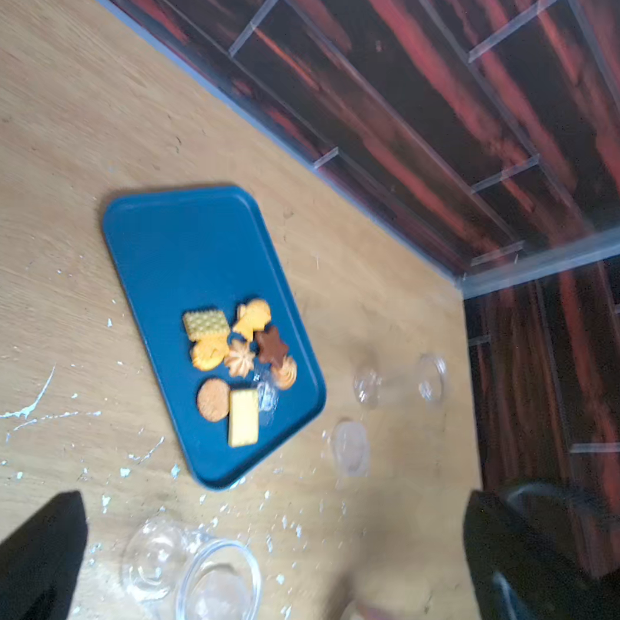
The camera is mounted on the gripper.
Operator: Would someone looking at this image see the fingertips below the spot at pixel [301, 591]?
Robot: no
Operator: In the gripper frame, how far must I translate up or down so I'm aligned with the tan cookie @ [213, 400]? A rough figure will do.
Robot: 0.20 m down
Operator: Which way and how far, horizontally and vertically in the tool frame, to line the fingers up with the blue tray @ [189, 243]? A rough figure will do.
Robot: 0.09 m to the left / 0.08 m down
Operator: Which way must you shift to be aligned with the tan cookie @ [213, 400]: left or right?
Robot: left
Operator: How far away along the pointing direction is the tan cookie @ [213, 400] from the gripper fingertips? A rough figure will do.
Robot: about 0.27 m
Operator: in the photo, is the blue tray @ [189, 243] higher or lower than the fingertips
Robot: higher
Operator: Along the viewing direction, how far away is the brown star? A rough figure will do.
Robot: about 0.49 m
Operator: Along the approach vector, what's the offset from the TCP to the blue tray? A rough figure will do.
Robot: about 0.38 m
